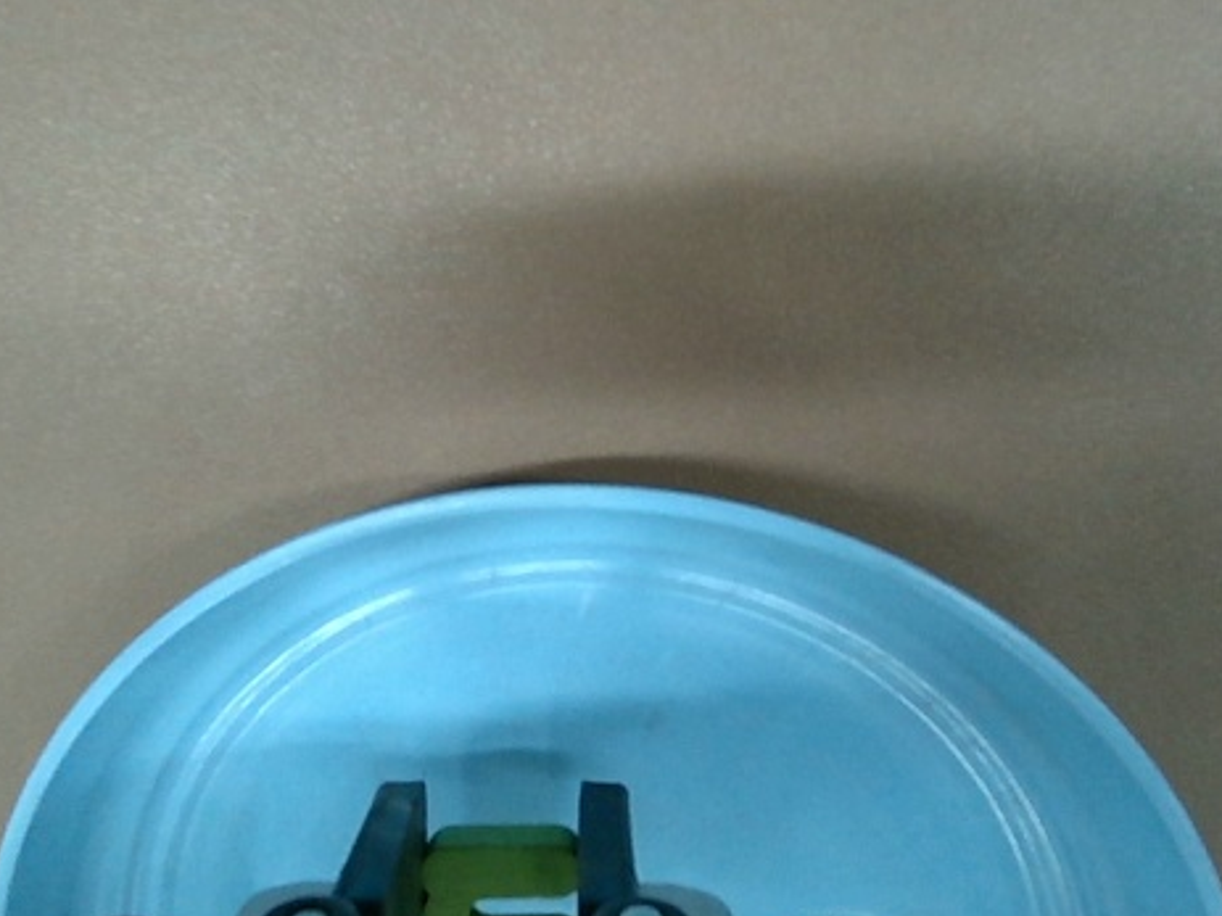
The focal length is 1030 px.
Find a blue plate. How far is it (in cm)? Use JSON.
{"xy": [837, 740], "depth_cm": 16.6}
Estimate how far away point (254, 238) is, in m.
0.161
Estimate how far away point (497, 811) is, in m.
0.176
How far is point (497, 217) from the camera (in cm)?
15.7
